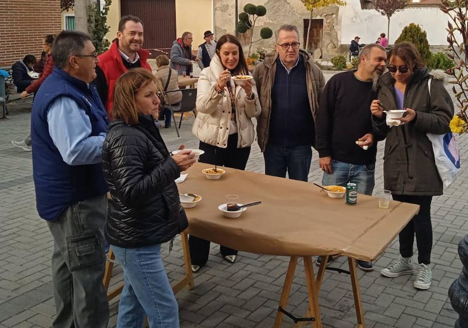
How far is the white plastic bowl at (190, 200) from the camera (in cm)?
378.3
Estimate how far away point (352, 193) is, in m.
3.848
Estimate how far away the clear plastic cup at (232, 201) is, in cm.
381.9
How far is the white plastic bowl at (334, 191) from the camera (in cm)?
395.7
